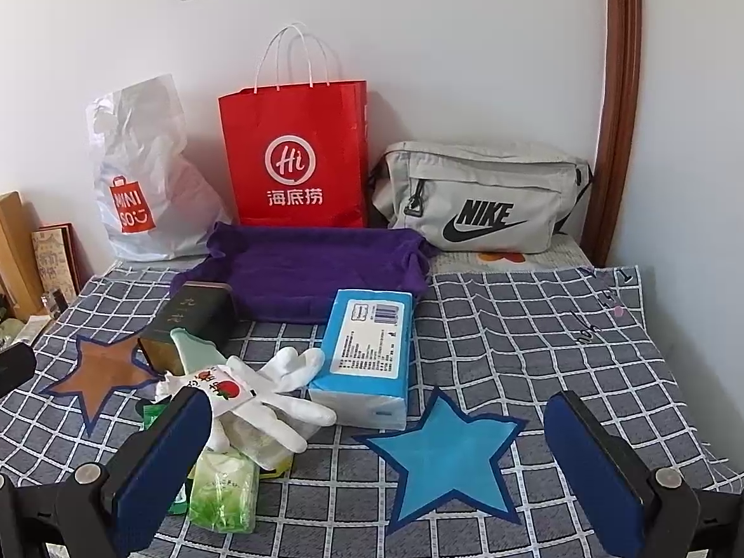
Report x, y, z in mm for the brown star, relative to the camera, with axes x right, y up, z backward. -360, -119, -412
where is the blue tissue pack relative to the camera? answer as x, y, z in mm, using x right, y up, z backward. -15, -92, -348
